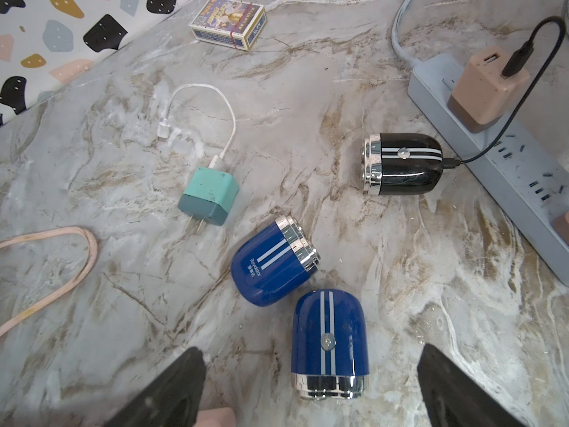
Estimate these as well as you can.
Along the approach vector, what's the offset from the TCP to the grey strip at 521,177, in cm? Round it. 13 centimetres
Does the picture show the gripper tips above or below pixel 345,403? above
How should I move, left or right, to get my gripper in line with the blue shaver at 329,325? right
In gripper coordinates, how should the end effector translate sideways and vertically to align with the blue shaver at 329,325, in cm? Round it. 1 centimetre right, 5 centimetres down
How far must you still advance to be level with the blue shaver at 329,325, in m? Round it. 0.06 metres
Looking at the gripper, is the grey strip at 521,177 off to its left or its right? right
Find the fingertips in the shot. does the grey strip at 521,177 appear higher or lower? higher
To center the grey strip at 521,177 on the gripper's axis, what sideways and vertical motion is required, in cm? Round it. 17 centimetres right / 3 centimetres up
